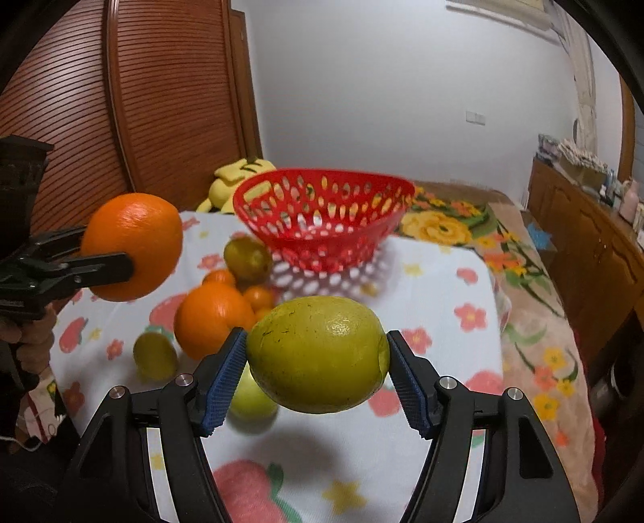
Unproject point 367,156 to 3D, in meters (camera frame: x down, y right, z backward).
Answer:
(-0.979, 0.457, -2.018)

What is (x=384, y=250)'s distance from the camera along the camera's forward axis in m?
0.369

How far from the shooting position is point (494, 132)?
1402 millimetres

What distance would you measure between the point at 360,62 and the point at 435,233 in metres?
1.635

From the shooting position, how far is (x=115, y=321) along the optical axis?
27.9 centimetres

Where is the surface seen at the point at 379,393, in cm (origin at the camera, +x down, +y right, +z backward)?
(11.4, 5.8, -19.8)

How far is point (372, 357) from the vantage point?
0.090 meters

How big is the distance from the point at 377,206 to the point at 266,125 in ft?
7.433

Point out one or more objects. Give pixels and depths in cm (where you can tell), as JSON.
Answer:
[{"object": "slatted door", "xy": [120, 100]}, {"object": "dark green fruit", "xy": [247, 257], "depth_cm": 29.6}, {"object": "yellow-green fruit", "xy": [317, 362], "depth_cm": 8.6}, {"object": "flowered cloth", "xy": [435, 290], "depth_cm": 29.3}, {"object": "red perforated basket", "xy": [322, 241], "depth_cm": 24.5}]

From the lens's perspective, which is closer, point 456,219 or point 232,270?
point 232,270

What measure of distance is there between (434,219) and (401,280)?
0.821 meters

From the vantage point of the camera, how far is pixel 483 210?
3.374 ft

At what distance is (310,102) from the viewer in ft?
6.105

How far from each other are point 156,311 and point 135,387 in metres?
0.122

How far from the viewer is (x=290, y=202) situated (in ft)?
1.362

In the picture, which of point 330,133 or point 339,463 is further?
point 330,133

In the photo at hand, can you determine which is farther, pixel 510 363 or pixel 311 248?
pixel 510 363

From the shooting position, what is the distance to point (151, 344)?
0.652 ft
